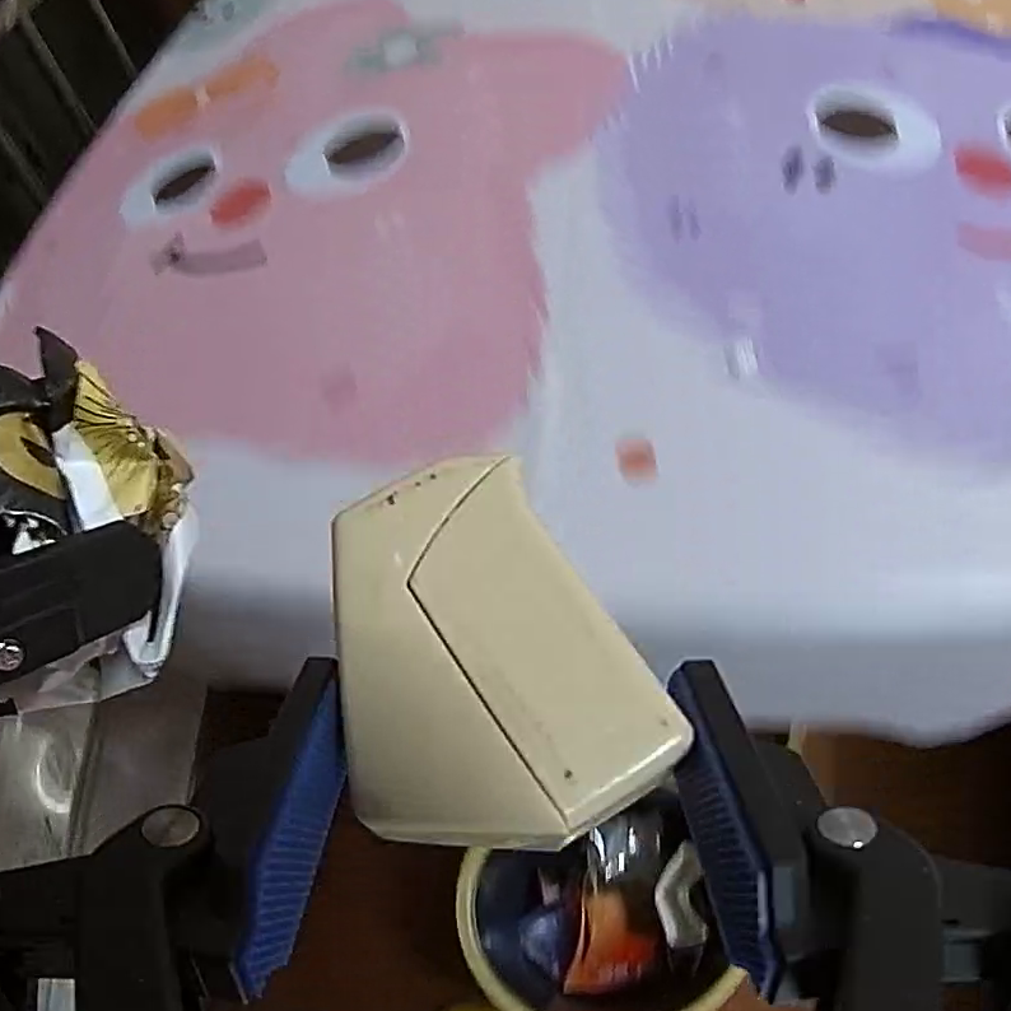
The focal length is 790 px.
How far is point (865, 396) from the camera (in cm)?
25.2
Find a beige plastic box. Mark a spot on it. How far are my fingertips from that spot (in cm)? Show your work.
Where the fingertips would meet: pixel (522, 683), depth ≈ 12.9 cm
Beige plastic box: pixel (497, 660), depth ≈ 10.7 cm
Ahead = object depth − fingertip depth = 10.7 − 12.9 = -2.2 cm
Right of the fingertips ≈ -0.4 cm
Down from the fingertips ≈ -1.0 cm
Total distance = √(ahead² + right² + down²) = √((-2.2)² + (-0.4)² + (-1.0)²) = 2.4 cm
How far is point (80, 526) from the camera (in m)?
0.132
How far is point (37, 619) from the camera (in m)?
0.107
